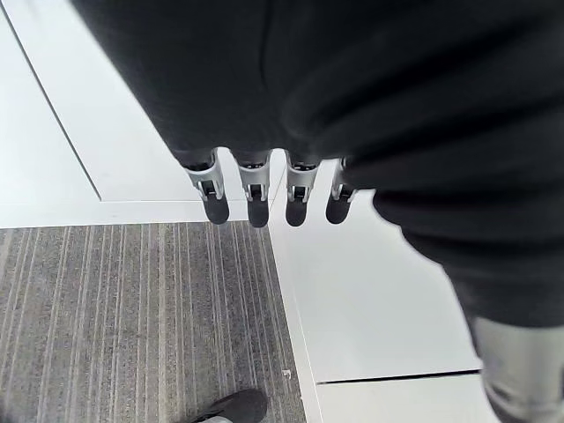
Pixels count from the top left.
How long would a straight line from the grey striped floor near (x=133, y=327) to point (x=388, y=398) be?
Approximately 0.485 meters
Find the distance between the white panel near (x=370, y=300) and point (x=53, y=37).
Approximately 0.455 meters
Is the white panel near (x=370, y=300) nearer the camera than the grey striped floor near (x=133, y=327), or is it the reverse?
The white panel
Compared with point (x=436, y=248), is point (x=68, y=316) farther from the camera?
Yes
how far away is point (x=300, y=334) from the camera in this shot
Approximately 0.549 meters
